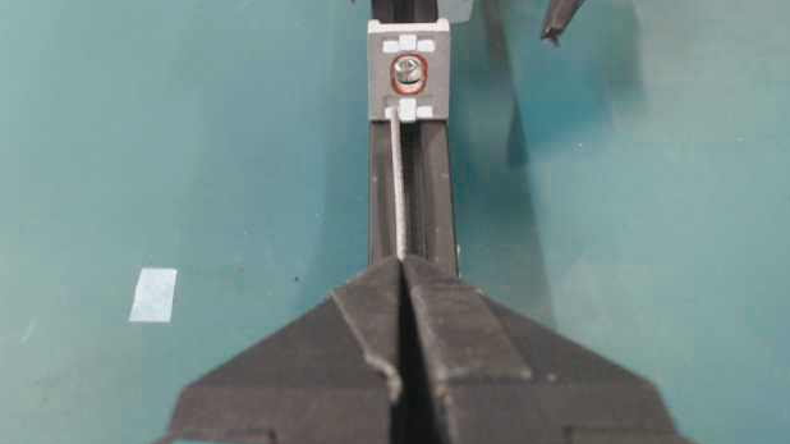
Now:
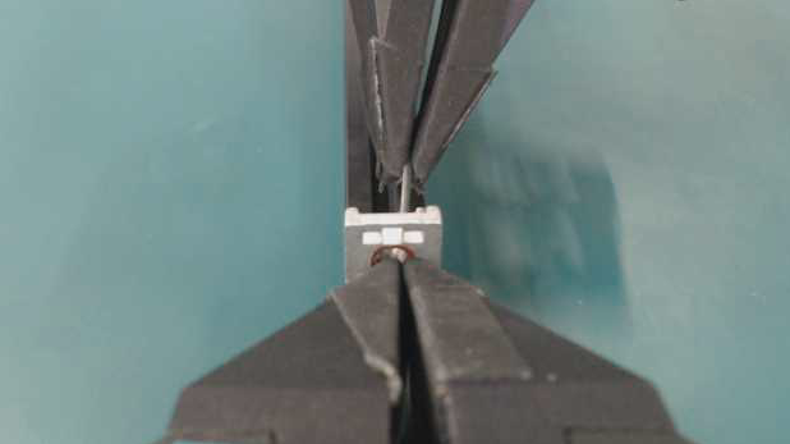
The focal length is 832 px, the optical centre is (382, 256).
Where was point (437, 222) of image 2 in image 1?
[446, 30]
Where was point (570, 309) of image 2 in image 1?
[572, 150]
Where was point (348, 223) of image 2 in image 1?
[370, 30]
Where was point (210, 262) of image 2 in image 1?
[254, 111]
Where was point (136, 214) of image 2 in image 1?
[189, 73]
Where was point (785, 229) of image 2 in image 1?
[774, 88]
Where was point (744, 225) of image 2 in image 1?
[736, 85]
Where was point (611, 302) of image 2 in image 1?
[609, 145]
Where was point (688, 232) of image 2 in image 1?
[684, 90]
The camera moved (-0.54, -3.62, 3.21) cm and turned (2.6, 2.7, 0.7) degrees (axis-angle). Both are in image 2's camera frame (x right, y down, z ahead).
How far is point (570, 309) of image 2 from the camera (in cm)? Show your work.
Same point in image 1: (572, 150)
Lens distortion: small
With the camera's turn undone = (572, 150) rotated by (-2.6, -2.7, -0.7) degrees = (529, 187)
Disparity in y = 187 - 309 = -122 px
Pixels from centre = 187 - 256 = -69 px
Depth = (focal length * move down - pixels from centre * move ahead) / disparity = (832 * (-3.62) - (-69) * 3.21) / (-122) = (-3011.84 - (-221.49)) / (-122) = -2790.35 / (-122) = 22.9 cm
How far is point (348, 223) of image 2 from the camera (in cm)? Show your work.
Same point in image 1: (370, 30)
Lens distortion: small
With the camera's turn undone = (370, 30) rotated by (-2.6, -2.7, -0.7) degrees = (329, 70)
Disparity in y = 70 - 223 = -153 px
Pixels from centre = 70 - 256 = -186 px
Depth = (focal length * move down - pixels from centre * move ahead) / disparity = (832 * (-3.62) - (-186) * 3.21) / (-153) = (-3011.84 - (-597.06)) / (-153) = -2414.78 / (-153) = 15.8 cm
